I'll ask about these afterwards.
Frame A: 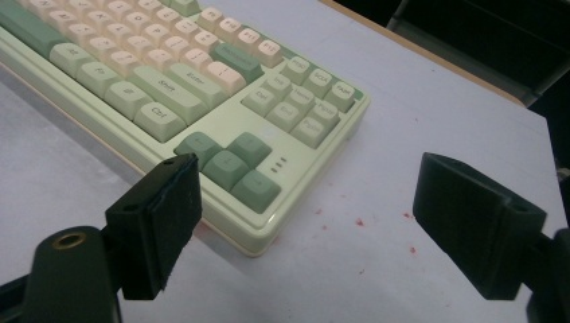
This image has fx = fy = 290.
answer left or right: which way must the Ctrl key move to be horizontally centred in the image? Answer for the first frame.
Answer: right
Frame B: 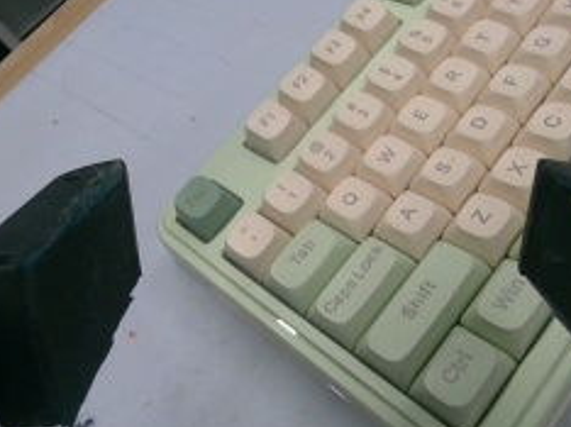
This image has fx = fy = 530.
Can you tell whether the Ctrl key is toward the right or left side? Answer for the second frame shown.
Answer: right
